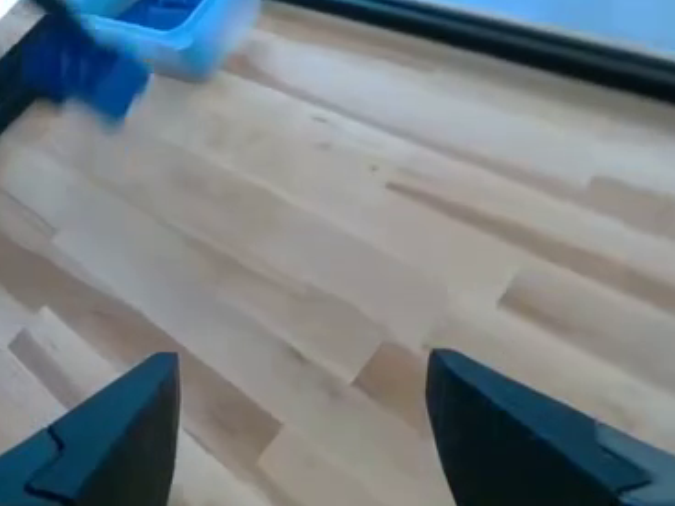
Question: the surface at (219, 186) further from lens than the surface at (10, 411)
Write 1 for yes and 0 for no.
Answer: 1

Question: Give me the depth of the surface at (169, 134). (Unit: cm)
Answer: Roughly 52.6 cm.

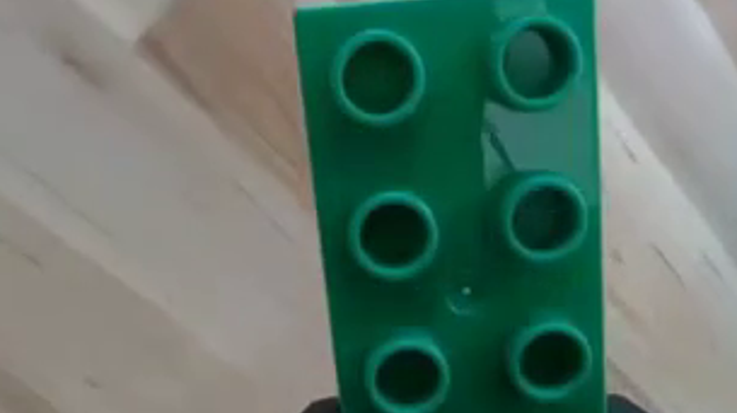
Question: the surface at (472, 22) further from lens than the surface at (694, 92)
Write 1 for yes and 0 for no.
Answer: 0

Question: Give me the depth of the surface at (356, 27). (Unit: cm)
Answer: Roughly 8.0 cm.

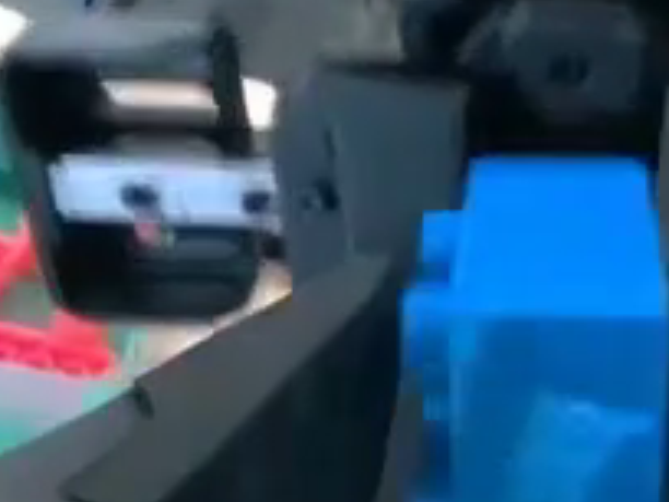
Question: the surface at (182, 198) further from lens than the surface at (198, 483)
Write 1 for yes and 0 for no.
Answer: 1

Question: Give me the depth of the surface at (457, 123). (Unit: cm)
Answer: Roughly 19.2 cm.

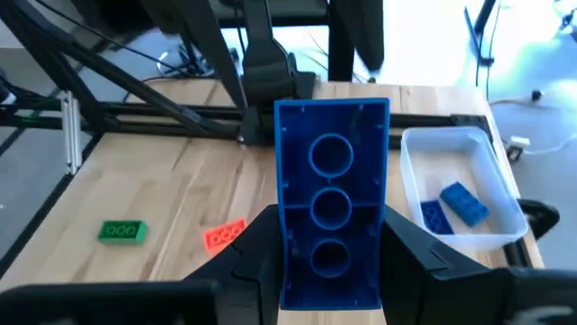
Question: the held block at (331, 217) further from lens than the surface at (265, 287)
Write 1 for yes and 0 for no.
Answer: 1

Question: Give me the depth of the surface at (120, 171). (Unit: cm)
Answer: Roughly 56.5 cm.

